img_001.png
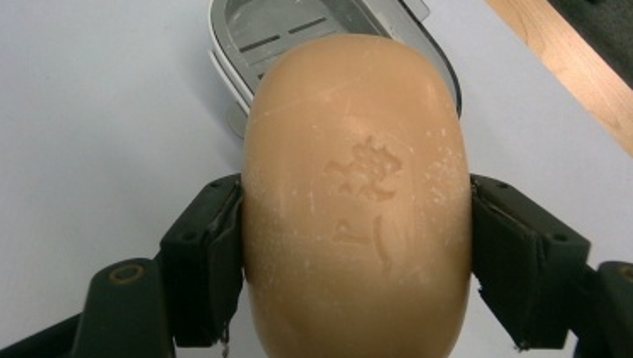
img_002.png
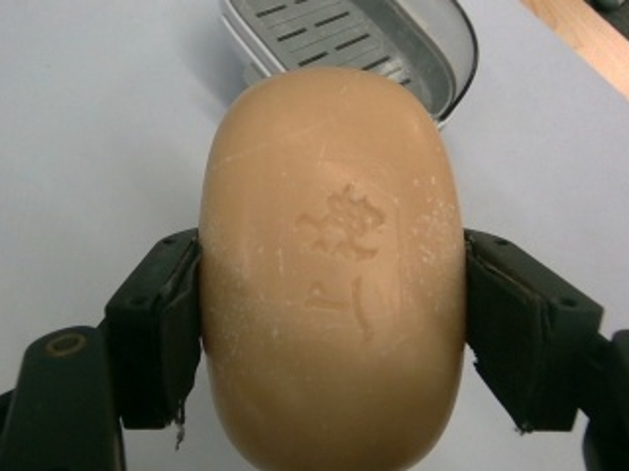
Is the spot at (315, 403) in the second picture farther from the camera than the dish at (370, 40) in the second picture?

no

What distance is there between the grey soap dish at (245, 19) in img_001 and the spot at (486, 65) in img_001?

154 mm

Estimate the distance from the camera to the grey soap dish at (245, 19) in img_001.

183 mm

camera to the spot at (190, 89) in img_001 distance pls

211 mm

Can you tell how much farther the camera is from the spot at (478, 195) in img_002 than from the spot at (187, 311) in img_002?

163 mm

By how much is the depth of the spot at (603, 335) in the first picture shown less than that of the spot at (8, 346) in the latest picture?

128 mm

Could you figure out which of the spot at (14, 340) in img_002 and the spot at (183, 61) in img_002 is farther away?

the spot at (183, 61) in img_002

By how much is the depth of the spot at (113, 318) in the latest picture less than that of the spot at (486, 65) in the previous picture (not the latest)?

169 mm

